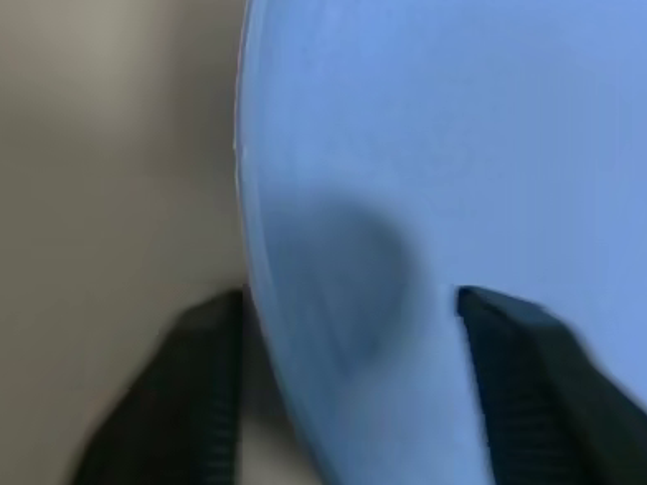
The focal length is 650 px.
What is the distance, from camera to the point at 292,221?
102 mm

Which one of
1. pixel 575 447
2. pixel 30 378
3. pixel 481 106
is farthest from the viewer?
pixel 481 106

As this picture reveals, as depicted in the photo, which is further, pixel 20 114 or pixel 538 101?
pixel 538 101

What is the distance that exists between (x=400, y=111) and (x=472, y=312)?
1.48 inches

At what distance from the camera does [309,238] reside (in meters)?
0.103

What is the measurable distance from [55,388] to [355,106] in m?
0.066

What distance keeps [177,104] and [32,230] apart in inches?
1.29

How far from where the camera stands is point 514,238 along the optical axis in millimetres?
126

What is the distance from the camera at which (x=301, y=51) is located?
105 millimetres

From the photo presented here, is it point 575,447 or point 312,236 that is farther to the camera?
point 312,236

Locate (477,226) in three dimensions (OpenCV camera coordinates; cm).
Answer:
(2.8, -0.3, 12.2)

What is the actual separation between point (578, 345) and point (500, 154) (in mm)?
54

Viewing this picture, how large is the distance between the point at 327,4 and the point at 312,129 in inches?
0.85

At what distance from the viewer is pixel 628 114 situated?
0.477 ft

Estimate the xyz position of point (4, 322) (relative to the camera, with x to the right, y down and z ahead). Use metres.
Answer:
(-0.048, 0.012, 0.095)

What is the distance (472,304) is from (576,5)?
77 mm

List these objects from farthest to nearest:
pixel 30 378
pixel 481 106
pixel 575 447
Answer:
pixel 481 106 → pixel 30 378 → pixel 575 447

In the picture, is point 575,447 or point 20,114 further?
point 20,114

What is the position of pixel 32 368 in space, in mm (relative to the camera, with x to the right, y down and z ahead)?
(-44, 19, 96)

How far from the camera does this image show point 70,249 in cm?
10.0

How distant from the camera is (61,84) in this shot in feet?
0.338

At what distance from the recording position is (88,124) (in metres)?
0.104

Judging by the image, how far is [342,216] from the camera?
107 mm
